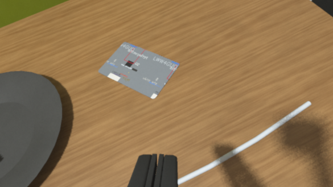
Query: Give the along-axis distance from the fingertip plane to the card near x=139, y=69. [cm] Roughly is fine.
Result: 18 centimeters ahead.
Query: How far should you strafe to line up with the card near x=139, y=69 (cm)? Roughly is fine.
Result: Best guess: 4 centimeters left.
